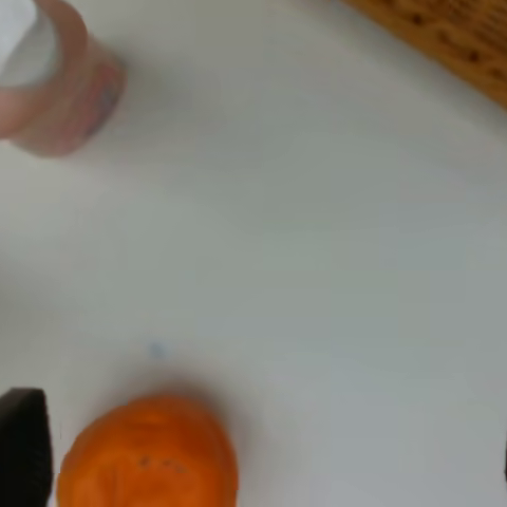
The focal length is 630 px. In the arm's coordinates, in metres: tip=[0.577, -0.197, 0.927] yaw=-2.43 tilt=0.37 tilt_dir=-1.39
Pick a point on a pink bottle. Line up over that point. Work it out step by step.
Pink bottle: at (32, 79)
Where the gripper would land: (194, 295)
Offset right in the picture ~ -0.056 m
Offset up in the picture ~ 0.079 m
Picture right, in the arm's axes = (cos(yaw), sin(yaw)) = (cos(-2.43), sin(-2.43)) = (-0.757, -0.653)
Picture up, in the arm's axes = (-sin(yaw), cos(yaw)) = (0.653, -0.757)
Move = offset right * picture right + offset up * picture up = -0.056 * (-0.757, -0.653) + 0.079 * (0.653, -0.757) = (0.094, -0.023) m
Goal = tip + move = (0.577, -0.197) + (0.094, -0.023) = (0.671, -0.220) m
Length of the move = sqrt(0.094**2 + (-0.023)**2) = 0.097 m
Lined up already (within 0.02 m)? 0.097 >= 0.02, so no
